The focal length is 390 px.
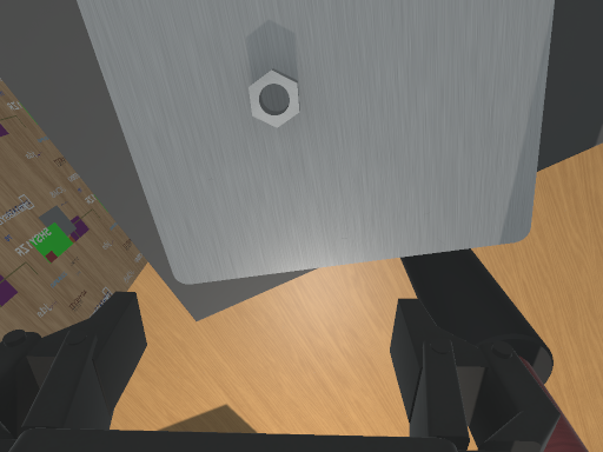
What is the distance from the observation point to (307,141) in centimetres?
28.8

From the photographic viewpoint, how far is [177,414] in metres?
1.69

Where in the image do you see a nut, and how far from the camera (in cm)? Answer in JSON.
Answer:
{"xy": [263, 108], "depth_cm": 26.5}

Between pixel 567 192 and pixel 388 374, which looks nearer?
pixel 567 192

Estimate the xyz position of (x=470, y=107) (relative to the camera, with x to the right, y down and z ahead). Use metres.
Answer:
(0.119, -0.084, 0.276)

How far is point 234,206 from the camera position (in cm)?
31.1

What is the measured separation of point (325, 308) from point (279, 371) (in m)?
0.36

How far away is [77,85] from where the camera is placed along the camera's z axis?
0.27 meters

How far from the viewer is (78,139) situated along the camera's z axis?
290mm

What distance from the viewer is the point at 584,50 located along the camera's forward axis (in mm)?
260

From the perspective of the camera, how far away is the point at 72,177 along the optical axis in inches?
22.44

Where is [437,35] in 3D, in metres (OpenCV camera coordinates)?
(0.089, -0.125, 0.257)

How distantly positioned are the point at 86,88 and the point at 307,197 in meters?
0.17

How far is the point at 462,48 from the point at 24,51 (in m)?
0.29

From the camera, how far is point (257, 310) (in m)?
1.44

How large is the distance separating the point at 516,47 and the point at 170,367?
63.96 inches

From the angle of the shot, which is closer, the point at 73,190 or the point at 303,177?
the point at 303,177

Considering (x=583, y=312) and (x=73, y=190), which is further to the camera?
(x=583, y=312)
